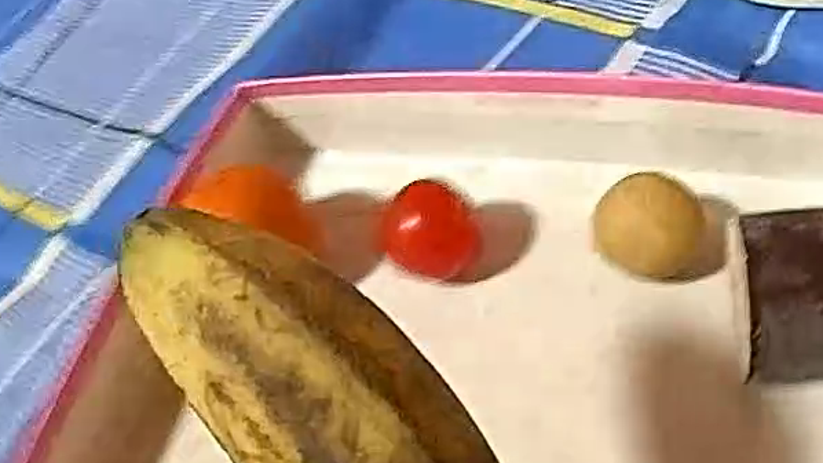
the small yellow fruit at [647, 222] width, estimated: 27mm.
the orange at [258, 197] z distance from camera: 211mm.
